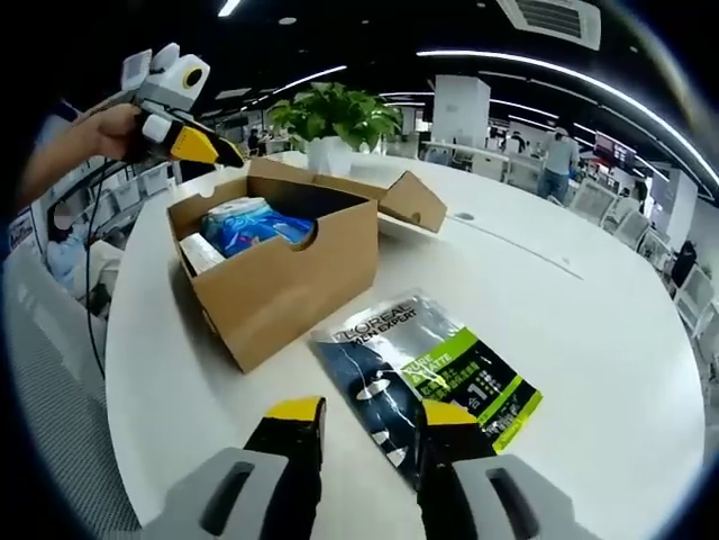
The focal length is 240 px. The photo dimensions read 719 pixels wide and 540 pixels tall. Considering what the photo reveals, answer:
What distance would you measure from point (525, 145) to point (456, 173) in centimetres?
492.6

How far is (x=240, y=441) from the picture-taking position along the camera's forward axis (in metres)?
0.116

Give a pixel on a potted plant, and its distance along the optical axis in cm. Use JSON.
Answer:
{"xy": [331, 118], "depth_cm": 51.3}

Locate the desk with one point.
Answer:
[584,326]

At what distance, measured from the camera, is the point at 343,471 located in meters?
0.109

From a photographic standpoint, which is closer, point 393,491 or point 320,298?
point 393,491

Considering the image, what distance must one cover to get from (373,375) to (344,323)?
0.184 ft

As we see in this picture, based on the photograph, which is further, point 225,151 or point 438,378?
point 225,151

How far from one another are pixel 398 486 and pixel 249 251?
0.163 m

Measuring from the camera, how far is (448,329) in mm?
195

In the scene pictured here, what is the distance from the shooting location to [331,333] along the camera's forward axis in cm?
19.0

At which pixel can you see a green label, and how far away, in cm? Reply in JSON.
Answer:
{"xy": [458, 344], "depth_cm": 18.2}

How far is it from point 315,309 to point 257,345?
0.184 feet

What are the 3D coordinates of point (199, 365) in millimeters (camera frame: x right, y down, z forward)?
(-147, 65, 158)

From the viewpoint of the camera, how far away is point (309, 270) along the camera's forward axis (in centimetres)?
16.7

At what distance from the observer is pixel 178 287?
237 millimetres

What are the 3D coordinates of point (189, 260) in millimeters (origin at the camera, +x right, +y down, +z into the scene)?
(-163, -26, 168)

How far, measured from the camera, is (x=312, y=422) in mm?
83

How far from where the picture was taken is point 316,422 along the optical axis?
0.275 feet

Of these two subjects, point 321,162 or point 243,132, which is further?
point 243,132
